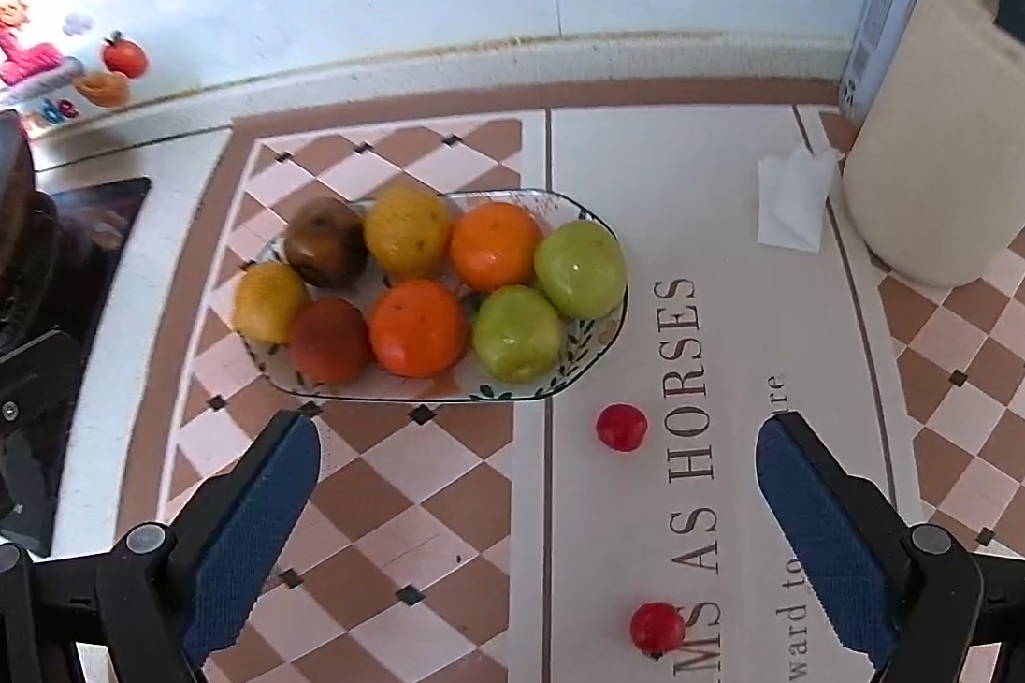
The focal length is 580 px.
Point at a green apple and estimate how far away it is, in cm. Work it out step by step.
Pixel: (578, 265)
Opposite edges: (559, 228), (606, 313)
Span in pixels = sqrt((606 - 559)^2 + (313 - 228)^2) = 97 px
Actual span: about 5.8 cm
Distance from the camera = focal length * actual span / span in pixels = 580 * 5.8 / 97 = 34.7 cm
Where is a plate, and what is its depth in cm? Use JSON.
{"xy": [588, 341], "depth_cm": 36.8}
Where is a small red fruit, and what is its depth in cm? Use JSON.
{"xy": [656, 628], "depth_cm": 26.5}
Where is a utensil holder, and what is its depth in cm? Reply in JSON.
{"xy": [973, 129], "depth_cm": 27.0}
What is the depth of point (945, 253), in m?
0.345
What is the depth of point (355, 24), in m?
0.470
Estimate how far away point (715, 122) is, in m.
0.480
